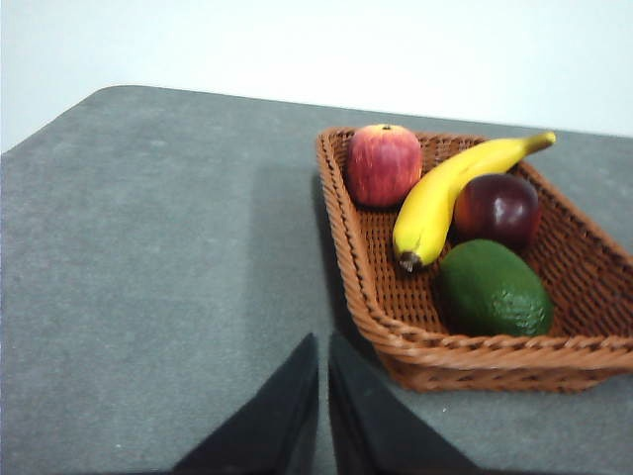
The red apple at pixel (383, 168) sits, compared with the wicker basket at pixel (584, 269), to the left in the photo.
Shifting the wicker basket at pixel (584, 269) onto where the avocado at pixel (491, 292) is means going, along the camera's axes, 8.5 centimetres to the left, 0.9 centimetres down and 5.5 centimetres back.
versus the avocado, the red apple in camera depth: farther
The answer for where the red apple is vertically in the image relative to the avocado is up.
